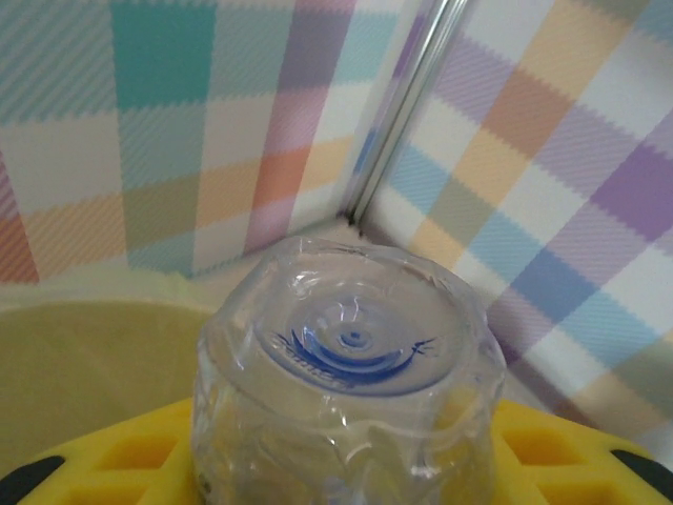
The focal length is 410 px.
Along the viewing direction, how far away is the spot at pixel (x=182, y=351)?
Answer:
Around 8.0 inches
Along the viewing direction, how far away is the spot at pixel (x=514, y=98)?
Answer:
Around 21.6 inches
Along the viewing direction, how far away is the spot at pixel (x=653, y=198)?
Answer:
Around 18.8 inches
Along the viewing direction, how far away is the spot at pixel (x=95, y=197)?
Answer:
Around 15.4 inches
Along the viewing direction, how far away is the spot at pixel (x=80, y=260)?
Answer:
Around 16.9 inches
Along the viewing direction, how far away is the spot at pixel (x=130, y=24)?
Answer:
Around 12.2 inches
